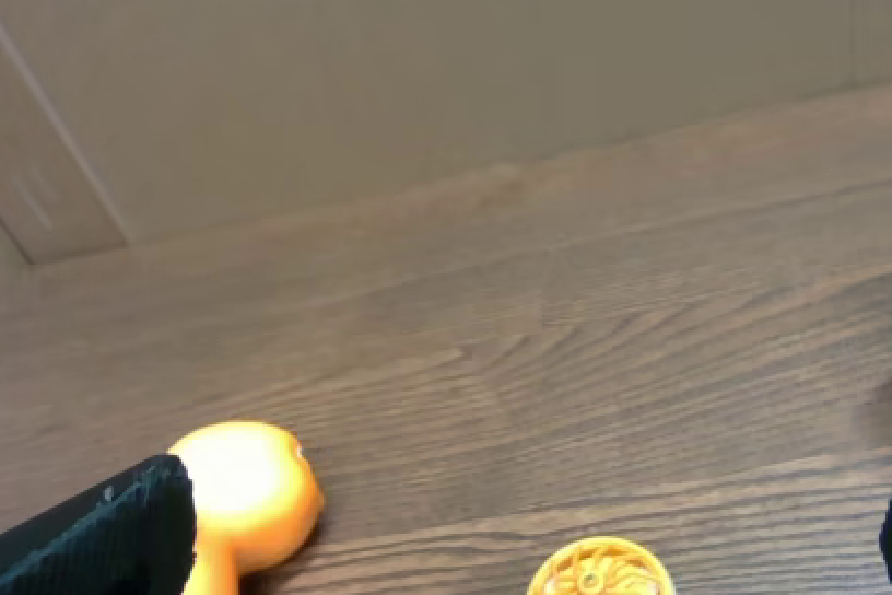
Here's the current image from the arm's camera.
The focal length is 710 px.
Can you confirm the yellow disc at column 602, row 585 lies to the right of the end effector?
yes
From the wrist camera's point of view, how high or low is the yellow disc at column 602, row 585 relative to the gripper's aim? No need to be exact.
down 135 millimetres
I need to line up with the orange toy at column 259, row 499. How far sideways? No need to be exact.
left 113 millimetres
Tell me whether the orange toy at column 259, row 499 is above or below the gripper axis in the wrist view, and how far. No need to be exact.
down 143 millimetres
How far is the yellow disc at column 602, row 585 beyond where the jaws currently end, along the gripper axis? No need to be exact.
91 millimetres
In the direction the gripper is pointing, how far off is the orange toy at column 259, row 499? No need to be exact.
135 millimetres
